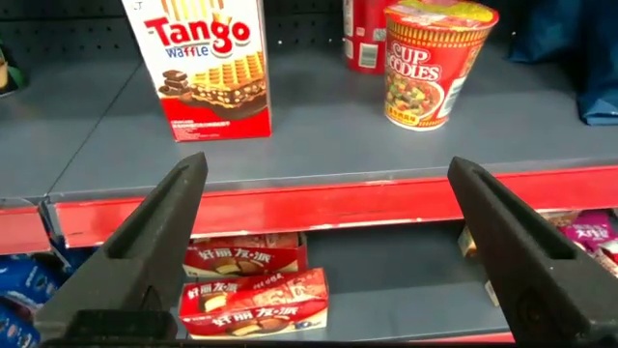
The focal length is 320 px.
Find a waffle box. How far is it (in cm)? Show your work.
Location: (212, 68)
Endpoints: (148, 71), (267, 64)
Span in the image = √((267 - 148)² + (71 - 64)²) = 119 px
True span ≈ 10.0 cm
Distance = focal length · true span / span in the image = 320 · 10.0 / 119 = 26.9 cm
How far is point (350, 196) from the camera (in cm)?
27.6
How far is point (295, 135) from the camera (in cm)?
32.0
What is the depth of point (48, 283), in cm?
56.3
